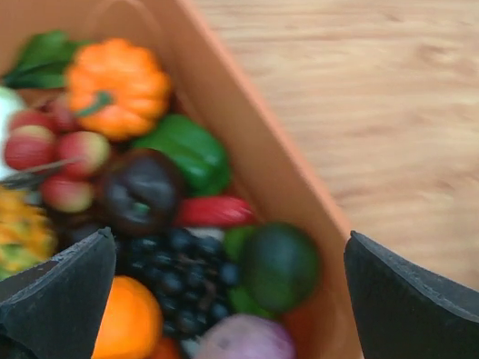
(1) From the camera's viewpoint, should the green pepper seen at (180, 138) be moved right or left to close the sideways gap to the dark green round fruit seen at (279, 254)?
[A] right
[B] left
Solution: [A]
(2) Would the dark green round fruit seen at (279, 254) have to move rightward in the image to sit directly above or below the green pepper seen at (180, 138)?
[A] yes
[B] no
Solution: [B]
